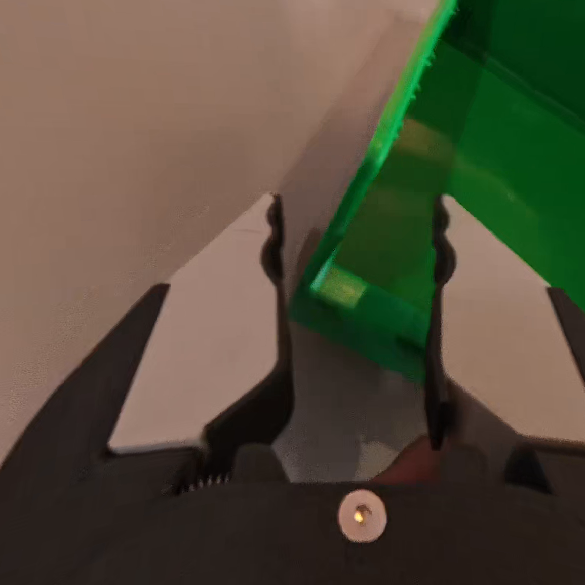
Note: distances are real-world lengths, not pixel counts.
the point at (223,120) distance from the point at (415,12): 202 mm
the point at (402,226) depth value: 205 mm
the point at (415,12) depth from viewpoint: 282 mm
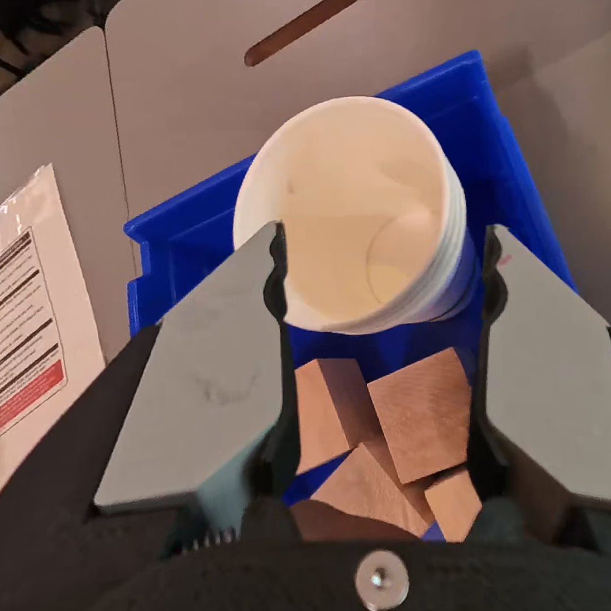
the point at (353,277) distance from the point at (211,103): 295 mm
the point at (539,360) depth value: 78 mm
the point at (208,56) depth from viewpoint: 414 mm
